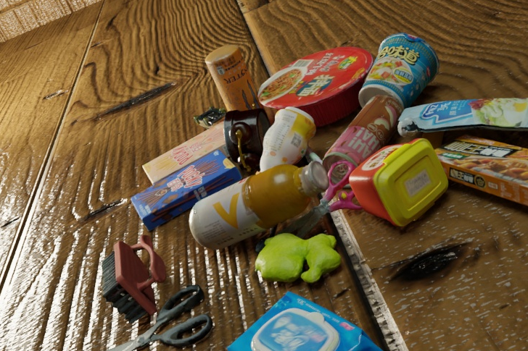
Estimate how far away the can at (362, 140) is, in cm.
89.4
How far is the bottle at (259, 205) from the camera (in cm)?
80.5
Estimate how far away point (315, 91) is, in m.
1.04
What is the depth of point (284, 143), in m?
0.90
